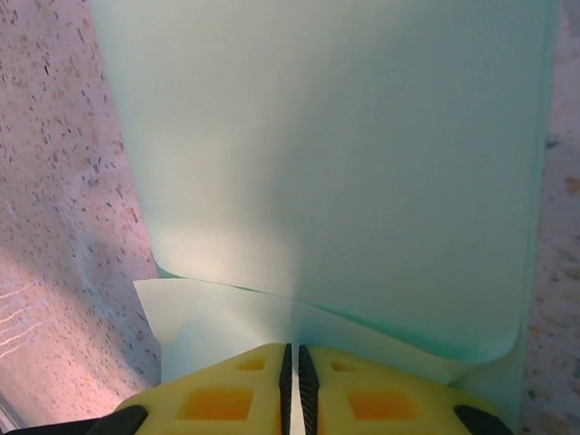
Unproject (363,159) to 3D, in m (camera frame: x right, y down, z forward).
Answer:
(0.012, -0.009, 0.066)

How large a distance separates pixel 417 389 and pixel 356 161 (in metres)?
0.039

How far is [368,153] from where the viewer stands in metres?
0.065

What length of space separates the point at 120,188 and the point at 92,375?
0.142 metres

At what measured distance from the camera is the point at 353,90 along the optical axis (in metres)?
0.062

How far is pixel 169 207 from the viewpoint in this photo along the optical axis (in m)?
0.106

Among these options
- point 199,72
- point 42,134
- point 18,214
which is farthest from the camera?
point 18,214

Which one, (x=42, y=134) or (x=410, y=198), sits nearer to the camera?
(x=410, y=198)

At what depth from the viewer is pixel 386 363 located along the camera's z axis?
78 millimetres

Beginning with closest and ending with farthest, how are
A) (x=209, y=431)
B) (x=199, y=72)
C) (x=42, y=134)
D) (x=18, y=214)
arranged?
(x=209, y=431)
(x=199, y=72)
(x=42, y=134)
(x=18, y=214)

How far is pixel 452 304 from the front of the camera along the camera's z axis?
65mm

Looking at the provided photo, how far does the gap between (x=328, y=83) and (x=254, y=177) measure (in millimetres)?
26

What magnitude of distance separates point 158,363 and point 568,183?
0.143 meters

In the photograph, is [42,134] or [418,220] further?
[42,134]

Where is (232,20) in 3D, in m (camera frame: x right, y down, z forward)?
(-0.010, -0.035, 0.072)

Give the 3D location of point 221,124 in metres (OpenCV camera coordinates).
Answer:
(-0.014, -0.019, 0.083)

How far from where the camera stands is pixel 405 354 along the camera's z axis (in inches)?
2.93

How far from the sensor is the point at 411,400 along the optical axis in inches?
2.61

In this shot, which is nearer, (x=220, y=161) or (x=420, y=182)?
(x=420, y=182)

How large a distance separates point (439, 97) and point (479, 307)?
0.105 ft

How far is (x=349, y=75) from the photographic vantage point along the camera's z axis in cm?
6.2

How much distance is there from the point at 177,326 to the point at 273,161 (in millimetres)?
73

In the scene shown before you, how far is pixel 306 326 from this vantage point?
0.293 feet
